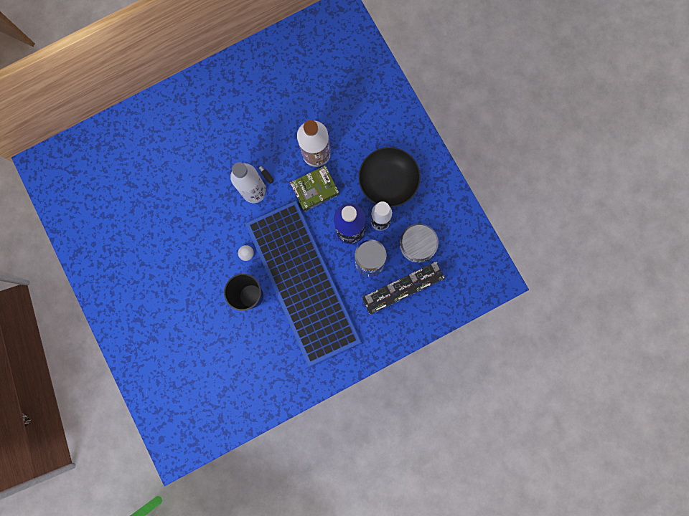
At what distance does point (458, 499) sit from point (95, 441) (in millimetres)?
1208

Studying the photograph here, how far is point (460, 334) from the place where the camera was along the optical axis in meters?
2.082

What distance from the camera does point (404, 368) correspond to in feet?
6.794

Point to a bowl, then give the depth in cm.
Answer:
(389, 176), 144.1 cm

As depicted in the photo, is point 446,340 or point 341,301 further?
point 446,340

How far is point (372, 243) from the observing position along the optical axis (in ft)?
4.267

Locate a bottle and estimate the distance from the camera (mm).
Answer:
(381, 216), 1308 mm

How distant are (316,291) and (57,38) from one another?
158.3 centimetres

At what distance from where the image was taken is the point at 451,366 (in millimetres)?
2068

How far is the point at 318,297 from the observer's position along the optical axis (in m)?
1.396

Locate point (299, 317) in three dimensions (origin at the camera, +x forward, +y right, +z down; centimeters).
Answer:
(139.1, -10.0, 13.4)

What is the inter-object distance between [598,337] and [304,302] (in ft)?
3.818

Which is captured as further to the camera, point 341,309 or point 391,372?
point 391,372

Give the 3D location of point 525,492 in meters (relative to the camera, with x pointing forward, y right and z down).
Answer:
(2.005, 0.584, 0.758)

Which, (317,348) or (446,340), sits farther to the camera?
(446,340)

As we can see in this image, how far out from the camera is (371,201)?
1406 mm

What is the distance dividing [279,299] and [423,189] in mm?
416

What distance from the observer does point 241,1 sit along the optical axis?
136.2 cm

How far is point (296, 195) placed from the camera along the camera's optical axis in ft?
4.647
